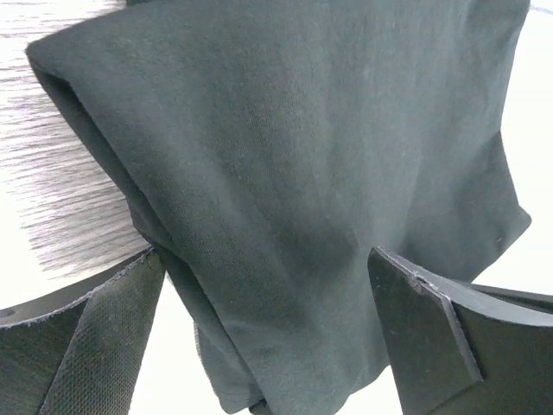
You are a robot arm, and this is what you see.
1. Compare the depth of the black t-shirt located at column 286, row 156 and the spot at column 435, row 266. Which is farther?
The spot at column 435, row 266
